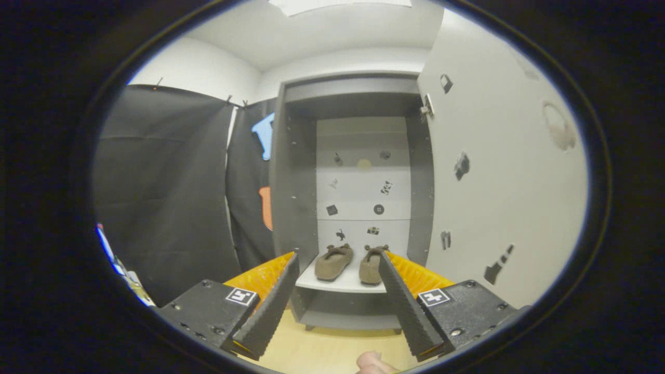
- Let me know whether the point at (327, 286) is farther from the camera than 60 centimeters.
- no
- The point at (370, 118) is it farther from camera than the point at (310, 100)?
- yes
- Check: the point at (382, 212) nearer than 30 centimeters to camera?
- no
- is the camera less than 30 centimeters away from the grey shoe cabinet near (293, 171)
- no
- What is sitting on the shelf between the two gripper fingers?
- It is a pair of brown shoes.
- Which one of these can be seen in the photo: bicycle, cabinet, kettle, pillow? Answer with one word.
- Cabinet
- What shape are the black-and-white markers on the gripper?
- The markers are square.
